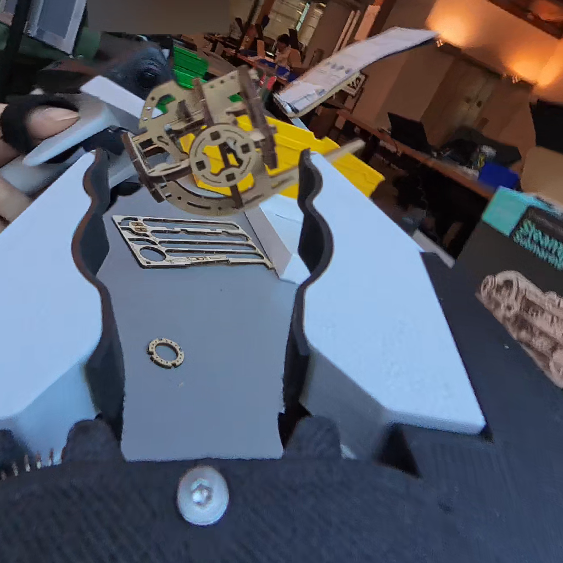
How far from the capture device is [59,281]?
80mm

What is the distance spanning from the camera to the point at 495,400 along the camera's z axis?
0.07 m

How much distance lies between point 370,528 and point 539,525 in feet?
0.07

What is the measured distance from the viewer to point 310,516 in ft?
0.18

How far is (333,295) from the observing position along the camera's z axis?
0.09 m

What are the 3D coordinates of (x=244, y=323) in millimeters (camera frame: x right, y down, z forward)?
(-36, 30, 394)

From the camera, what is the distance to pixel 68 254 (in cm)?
8.5

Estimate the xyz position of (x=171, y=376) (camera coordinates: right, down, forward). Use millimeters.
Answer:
(-76, 58, 305)

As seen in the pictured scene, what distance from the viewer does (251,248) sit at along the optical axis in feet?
1.73

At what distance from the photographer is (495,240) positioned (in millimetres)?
523

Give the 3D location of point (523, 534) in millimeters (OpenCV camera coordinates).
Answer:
(26, 27, 63)

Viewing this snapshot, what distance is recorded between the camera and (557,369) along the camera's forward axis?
46.4 cm

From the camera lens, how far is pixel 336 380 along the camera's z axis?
74 millimetres
